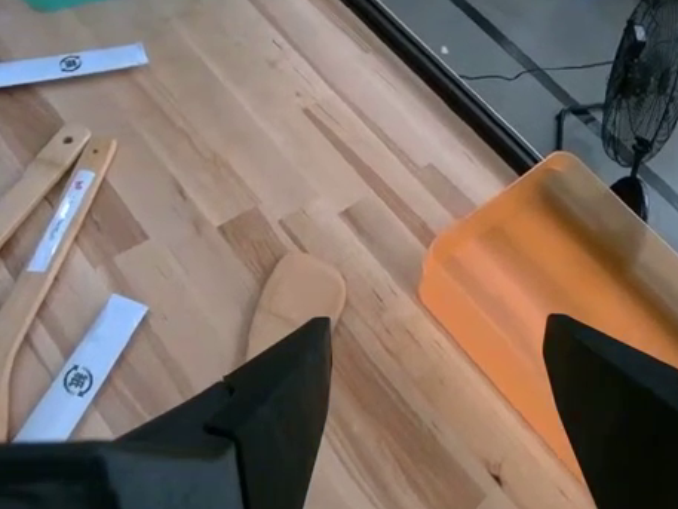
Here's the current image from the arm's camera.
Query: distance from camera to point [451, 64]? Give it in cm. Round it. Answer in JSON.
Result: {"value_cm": 181}
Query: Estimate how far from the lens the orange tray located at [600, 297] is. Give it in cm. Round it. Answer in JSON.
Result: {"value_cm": 42}
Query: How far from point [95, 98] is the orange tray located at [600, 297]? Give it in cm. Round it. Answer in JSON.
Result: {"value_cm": 49}
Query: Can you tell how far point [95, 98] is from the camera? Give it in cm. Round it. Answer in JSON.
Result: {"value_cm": 45}
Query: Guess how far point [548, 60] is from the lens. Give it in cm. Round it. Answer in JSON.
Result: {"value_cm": 192}
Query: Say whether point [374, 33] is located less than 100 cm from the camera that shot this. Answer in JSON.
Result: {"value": true}
